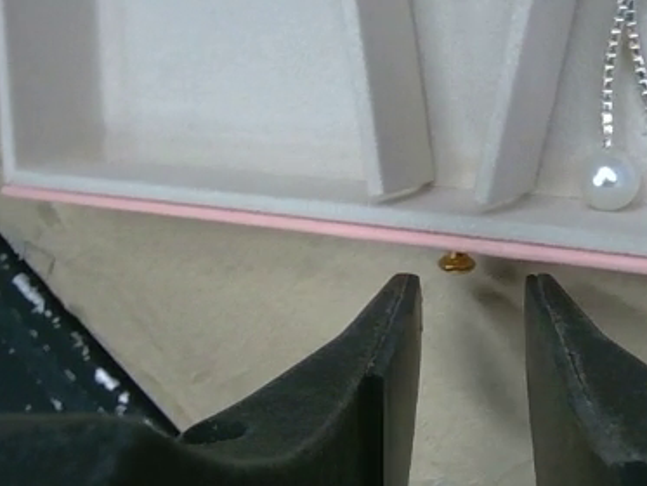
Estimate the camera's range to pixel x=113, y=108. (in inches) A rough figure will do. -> approximately 8 in
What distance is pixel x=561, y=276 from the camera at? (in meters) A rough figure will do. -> approximately 0.15 m
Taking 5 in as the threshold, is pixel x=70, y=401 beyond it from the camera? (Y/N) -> Y
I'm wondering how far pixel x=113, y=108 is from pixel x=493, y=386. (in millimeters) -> approximately 118 mm
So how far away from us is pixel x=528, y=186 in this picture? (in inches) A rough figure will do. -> approximately 6 in
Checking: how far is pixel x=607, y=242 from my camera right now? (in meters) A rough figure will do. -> approximately 0.12 m
